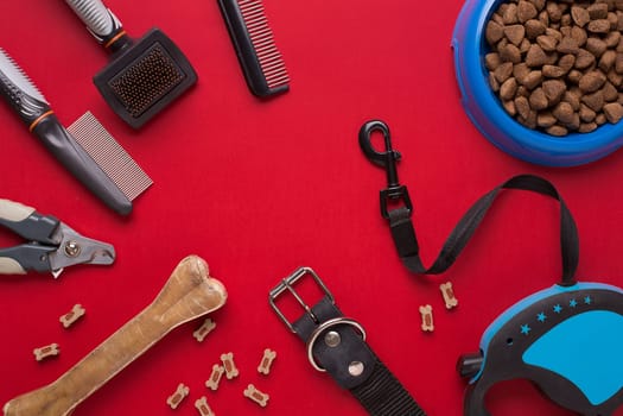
Distance from the comb teeth @ column 109, row 156 to the metal hook clasp @ column 385, row 163?
Answer: 218 mm.
How far off is the metal hook clasp @ column 385, row 163 from whoever took this picture?
Answer: 836 mm.
i need the depth for the surface at column 313, row 195
Answer: 841 mm.
If you measured straight from the surface at column 546, row 244 to the surface at column 360, row 290 with a ruler, what would you get?
Answer: 157 mm.
Please compute the straight-line distance between the surface at column 138, row 265 and the surface at column 313, row 195.
Answer: 151 mm.
Is the comb teeth @ column 109, row 156 more than 1000 mm from where the picture was taken? True or false?
Answer: False.
1300 mm: is the surface at column 138, row 265 farther than that from the camera? True or false?
Answer: False.
